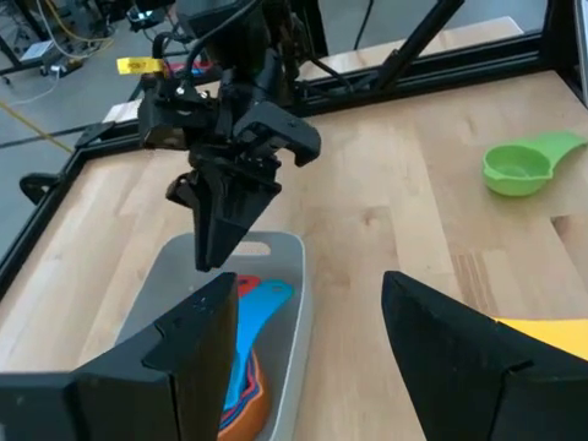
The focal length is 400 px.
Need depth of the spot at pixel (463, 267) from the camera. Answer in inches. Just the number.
14.3
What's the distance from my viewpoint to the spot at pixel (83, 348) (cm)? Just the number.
40.1
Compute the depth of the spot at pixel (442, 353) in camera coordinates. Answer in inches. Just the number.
3.0
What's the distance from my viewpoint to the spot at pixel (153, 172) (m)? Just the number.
0.598
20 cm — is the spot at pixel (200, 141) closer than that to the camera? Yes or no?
No
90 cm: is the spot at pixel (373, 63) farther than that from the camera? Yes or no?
No
